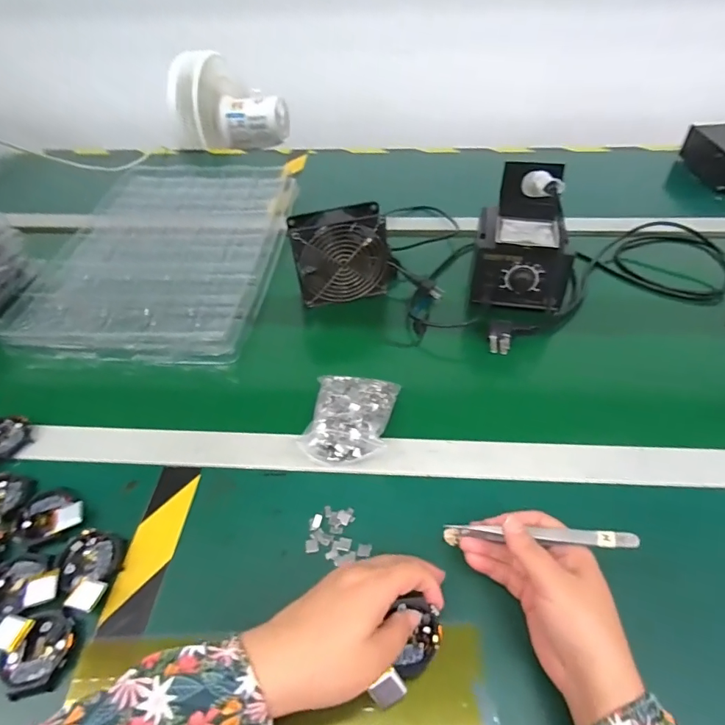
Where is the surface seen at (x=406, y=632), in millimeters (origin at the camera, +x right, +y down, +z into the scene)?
(29, 176, 292)

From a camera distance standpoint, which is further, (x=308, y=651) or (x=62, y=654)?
(x=62, y=654)

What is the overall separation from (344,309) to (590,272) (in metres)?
0.38

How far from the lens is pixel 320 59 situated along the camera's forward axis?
176.1 centimetres

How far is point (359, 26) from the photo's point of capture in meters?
1.69

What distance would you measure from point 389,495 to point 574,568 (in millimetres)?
162

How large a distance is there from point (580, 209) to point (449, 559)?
943 millimetres

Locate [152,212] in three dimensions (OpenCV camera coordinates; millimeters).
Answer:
(-365, -260, 777)

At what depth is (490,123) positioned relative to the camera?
70.44 inches

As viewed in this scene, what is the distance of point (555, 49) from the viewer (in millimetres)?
1533

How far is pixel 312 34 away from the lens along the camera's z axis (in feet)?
5.65

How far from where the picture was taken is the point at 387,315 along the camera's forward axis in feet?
2.15

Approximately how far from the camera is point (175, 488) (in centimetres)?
42.9

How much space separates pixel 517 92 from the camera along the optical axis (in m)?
1.68

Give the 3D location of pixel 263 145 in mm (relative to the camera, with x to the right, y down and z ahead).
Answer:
(-248, -543, 1121)

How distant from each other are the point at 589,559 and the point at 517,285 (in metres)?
0.35

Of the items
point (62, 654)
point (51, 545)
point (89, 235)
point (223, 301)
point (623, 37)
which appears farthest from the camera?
point (623, 37)

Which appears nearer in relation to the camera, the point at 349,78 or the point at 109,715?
the point at 109,715

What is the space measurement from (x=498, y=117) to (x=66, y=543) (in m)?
1.94

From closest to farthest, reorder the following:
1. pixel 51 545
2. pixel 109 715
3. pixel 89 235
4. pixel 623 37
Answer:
pixel 109 715
pixel 51 545
pixel 89 235
pixel 623 37

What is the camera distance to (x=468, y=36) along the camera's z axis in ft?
5.42

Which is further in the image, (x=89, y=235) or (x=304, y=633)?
(x=89, y=235)

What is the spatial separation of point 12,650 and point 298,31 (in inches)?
80.24
